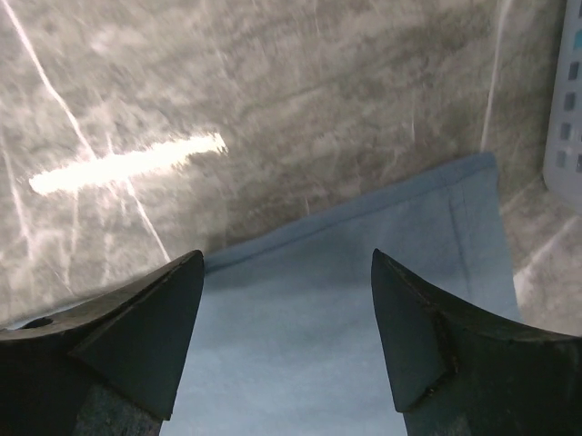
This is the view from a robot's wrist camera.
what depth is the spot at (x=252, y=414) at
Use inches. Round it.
Roughly 7 in

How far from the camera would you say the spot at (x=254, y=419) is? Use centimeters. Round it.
Roughly 18 cm

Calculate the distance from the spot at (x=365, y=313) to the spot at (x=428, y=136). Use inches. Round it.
Roughly 3 in

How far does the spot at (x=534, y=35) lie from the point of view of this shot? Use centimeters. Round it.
Roughly 14 cm

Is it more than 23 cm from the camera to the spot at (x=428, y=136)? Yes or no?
No

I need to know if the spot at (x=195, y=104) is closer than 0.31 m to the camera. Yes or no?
Yes

